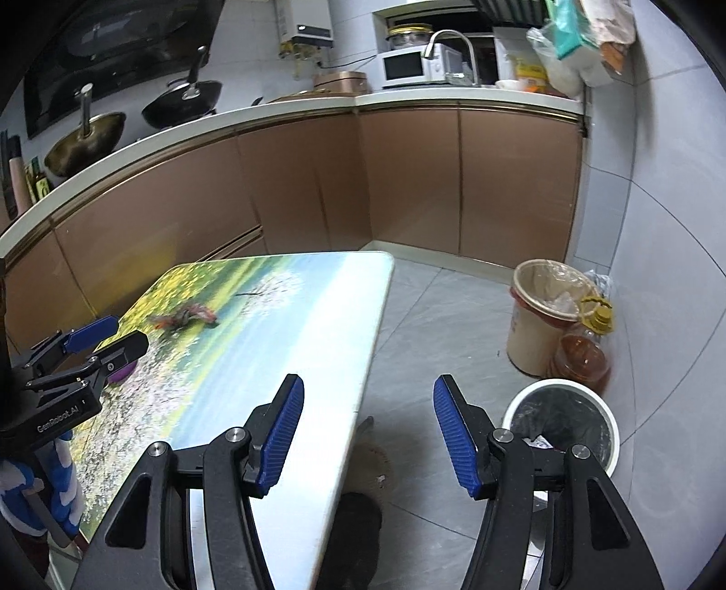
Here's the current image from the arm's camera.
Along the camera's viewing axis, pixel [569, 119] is 22.7 inches out.
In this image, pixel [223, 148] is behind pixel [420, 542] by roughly 6.6 inches.
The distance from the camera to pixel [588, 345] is 20.6 inches.
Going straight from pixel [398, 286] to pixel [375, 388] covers 20.8 inches.
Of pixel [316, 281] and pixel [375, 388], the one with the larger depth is pixel [375, 388].
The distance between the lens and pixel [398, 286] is 47.5 inches.
